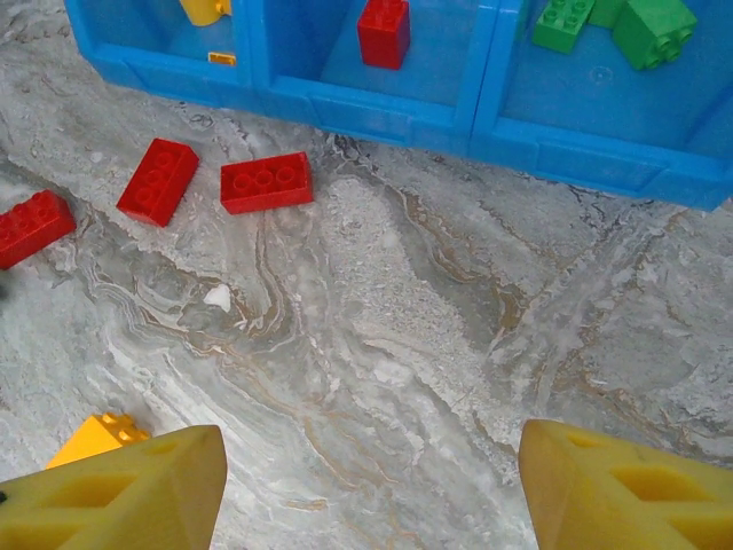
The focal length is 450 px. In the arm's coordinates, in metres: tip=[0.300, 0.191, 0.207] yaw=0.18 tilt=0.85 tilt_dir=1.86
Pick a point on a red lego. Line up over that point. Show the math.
Red lego: at (384, 30)
Spot straight below the gripper: (412, 458)
Gap right in the picture ≈ -0.002 m
Gap up in the picture ≈ 0.294 m
Picture right, in the arm's axes = (cos(yaw), sin(yaw)) = (cos(0.18), sin(0.18)) = (0.984, 0.179)
Picture up, in the arm's axes = (-sin(yaw), cos(yaw)) = (-0.179, 0.984)
Move = gap right * picture right + gap up * picture up = -0.002 * (0.984, 0.179) + 0.294 * (-0.179, 0.984) = (-0.055, 0.289) m
Goal = tip + move = (0.300, 0.191) + (-0.055, 0.289) = (0.245, 0.480) m
Length of the move = sqrt((-0.055)^2 + 0.289^2) = 0.294 m
Lined up before moving (within 0.02 m)? 0.294 >= 0.02, so no
